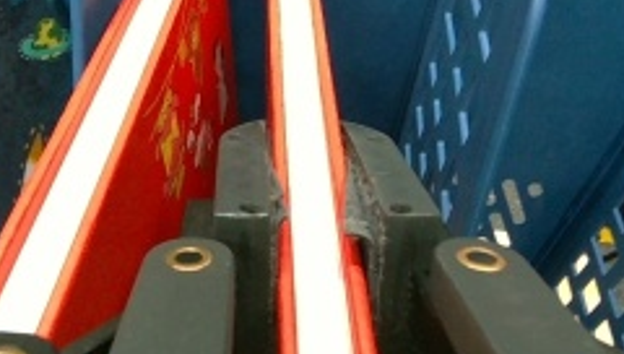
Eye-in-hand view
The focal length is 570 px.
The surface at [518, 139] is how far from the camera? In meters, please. approximately 0.230 m
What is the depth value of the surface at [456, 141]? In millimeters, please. approximately 138 mm
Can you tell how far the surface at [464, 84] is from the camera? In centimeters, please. approximately 13.7 cm
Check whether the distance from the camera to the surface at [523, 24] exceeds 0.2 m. no
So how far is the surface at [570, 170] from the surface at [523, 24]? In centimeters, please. approximately 15.6 cm
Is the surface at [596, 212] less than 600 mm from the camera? yes
